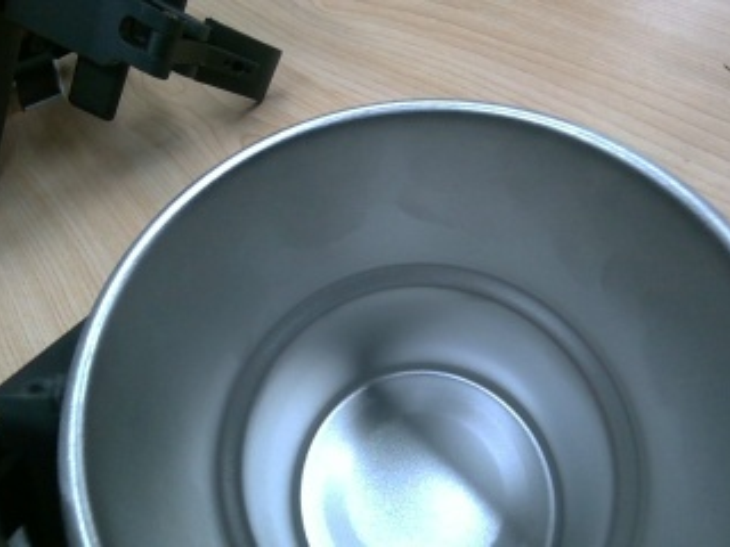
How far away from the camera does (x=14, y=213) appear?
20.4 centimetres

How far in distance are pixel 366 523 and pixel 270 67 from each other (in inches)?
7.22

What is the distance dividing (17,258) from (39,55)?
0.377 ft

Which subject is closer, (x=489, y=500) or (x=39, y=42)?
(x=489, y=500)

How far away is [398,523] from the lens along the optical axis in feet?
0.321

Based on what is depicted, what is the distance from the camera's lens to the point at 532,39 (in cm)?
22.6

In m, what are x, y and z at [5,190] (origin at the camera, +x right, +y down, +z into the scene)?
(-0.158, -0.037, 0.214)

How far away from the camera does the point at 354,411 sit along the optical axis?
107 millimetres

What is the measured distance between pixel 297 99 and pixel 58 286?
0.125 meters

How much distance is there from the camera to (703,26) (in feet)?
0.707

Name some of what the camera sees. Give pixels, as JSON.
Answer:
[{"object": "steel cup", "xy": [445, 343]}]

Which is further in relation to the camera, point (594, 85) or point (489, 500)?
point (594, 85)

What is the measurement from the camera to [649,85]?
0.648ft

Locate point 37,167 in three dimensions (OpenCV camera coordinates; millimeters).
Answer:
(-148, -48, 221)

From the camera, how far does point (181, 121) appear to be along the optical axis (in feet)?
0.740

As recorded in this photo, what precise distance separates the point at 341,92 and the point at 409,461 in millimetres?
171

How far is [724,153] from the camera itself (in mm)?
172

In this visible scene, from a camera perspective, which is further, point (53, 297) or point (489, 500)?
point (53, 297)
